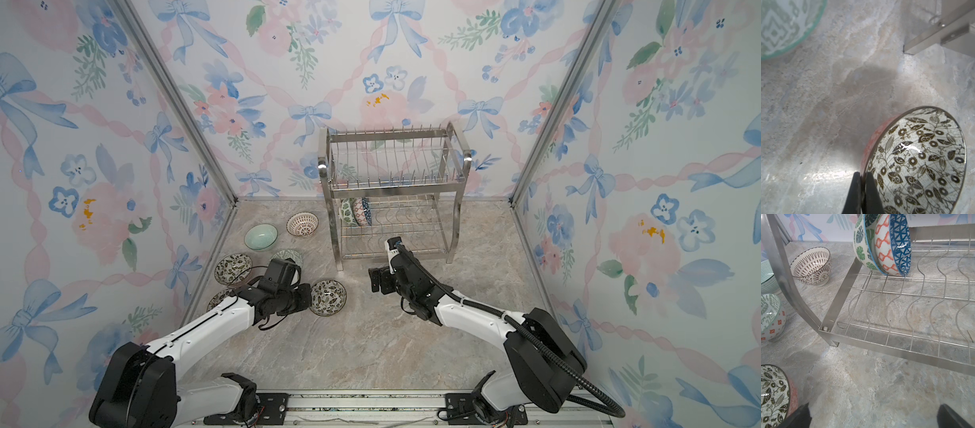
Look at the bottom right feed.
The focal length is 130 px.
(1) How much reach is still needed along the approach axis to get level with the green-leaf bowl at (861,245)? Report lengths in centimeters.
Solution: ~22.3 centimeters.
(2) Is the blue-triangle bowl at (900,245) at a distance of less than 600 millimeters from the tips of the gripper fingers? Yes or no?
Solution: Yes.
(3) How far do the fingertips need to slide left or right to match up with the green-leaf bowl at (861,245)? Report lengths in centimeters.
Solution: Left: 1.9 centimeters.
